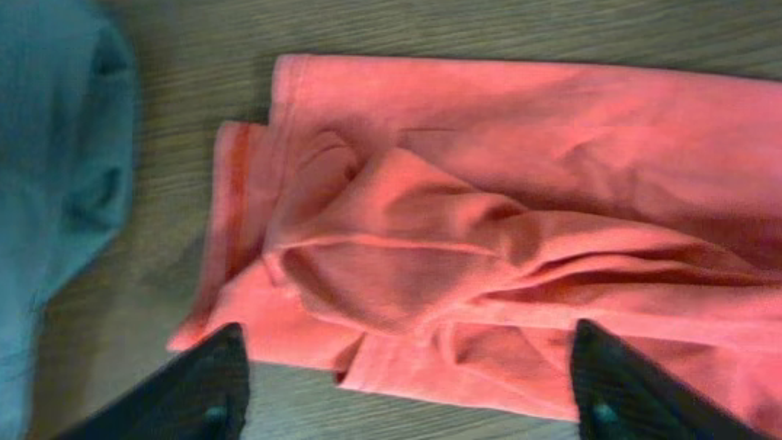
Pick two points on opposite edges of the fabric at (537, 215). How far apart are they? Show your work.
Real size ≈ 16.2 cm
Edges: (521, 411), (550, 63)
Size in the image = √((550 − 521)² + (411 − 63)²) = 349 px
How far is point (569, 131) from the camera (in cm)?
22.4
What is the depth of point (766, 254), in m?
0.217
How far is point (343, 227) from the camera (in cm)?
18.2
